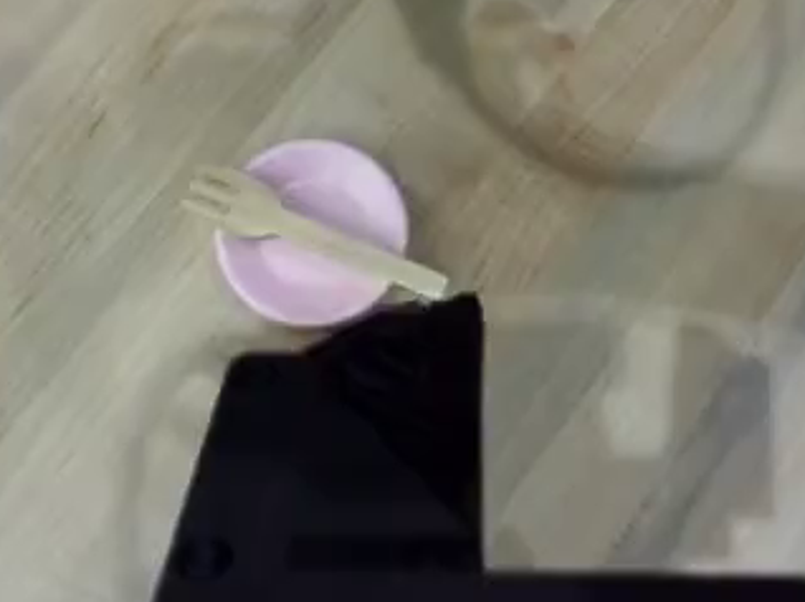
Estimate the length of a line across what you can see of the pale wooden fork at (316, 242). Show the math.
Physical size ≈ 10.5 cm
Edges: (195, 180), (417, 295)
Size in the image = √((417 - 195)² + (295 - 180)²) = 250 px
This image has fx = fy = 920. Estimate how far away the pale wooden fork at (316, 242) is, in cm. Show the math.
Depth = focal length · physical size / size in the image = 920 · 10.5 / 250 = 38.6 cm
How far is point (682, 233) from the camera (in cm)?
40.8
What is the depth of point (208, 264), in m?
0.39
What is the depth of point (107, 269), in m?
0.39
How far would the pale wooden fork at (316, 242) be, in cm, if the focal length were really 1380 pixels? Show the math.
Depth = focal length · physical size / size in the image = 1380 · 10.5 / 250 = 58.0 cm
